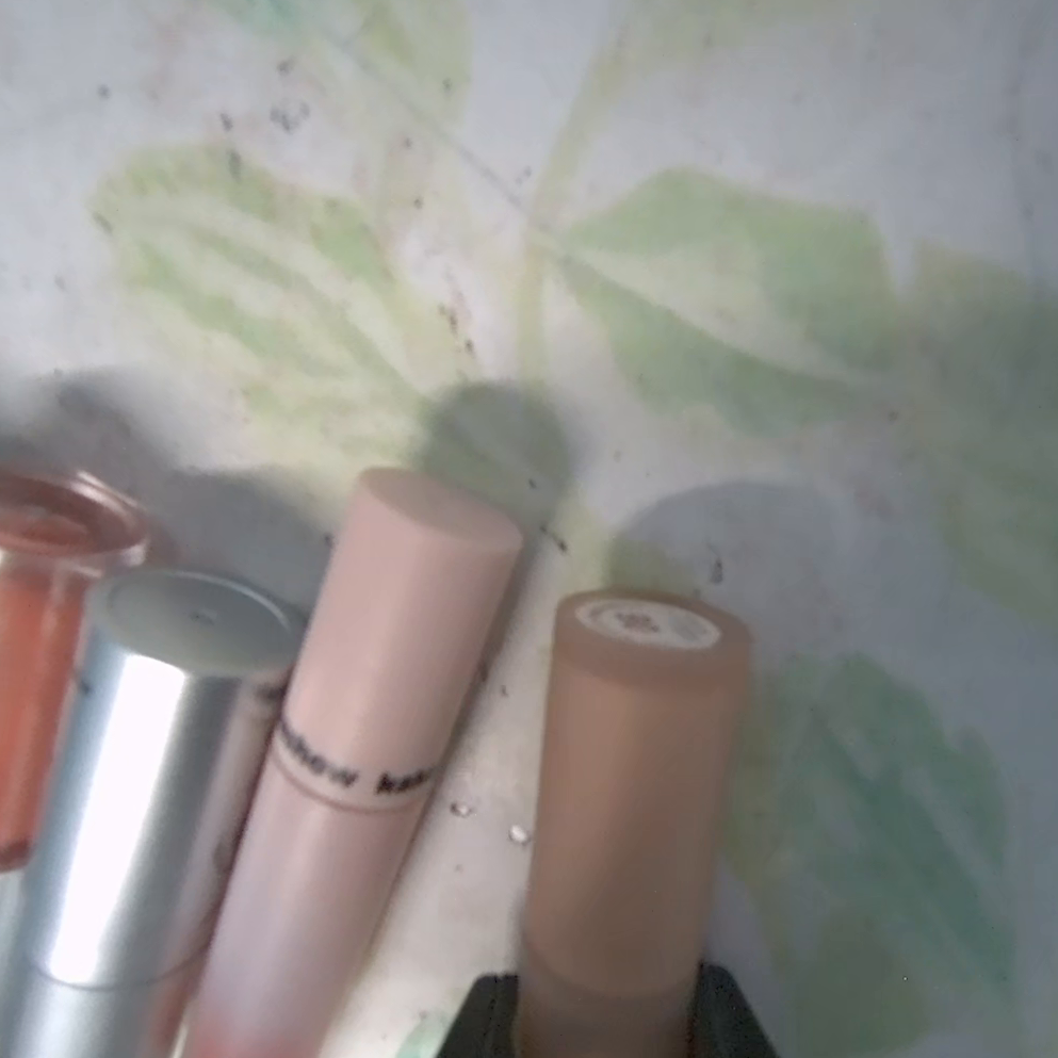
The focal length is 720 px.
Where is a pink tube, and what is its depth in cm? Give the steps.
Position in the image: (371, 768)
Edges: (253, 802), (409, 854)
Size in the image = sqrt((409 - 253)**2 + (854 - 802)**2) = 164 px
Real size ~ 1.9 cm
Depth = focal length * real size / size in the image = 720 * 1.9 / 164 = 8.3 cm
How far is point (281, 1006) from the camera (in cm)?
8.7
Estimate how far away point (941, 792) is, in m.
0.084
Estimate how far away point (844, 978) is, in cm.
9.2
